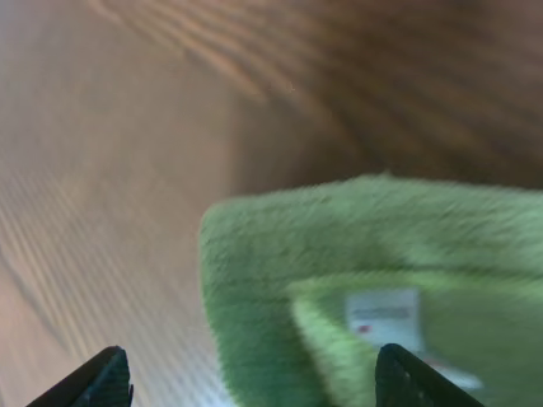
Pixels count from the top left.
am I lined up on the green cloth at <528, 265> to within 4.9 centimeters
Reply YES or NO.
NO
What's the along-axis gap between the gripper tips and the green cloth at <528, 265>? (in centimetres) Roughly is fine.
about 3 centimeters
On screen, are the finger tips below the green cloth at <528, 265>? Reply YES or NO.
YES
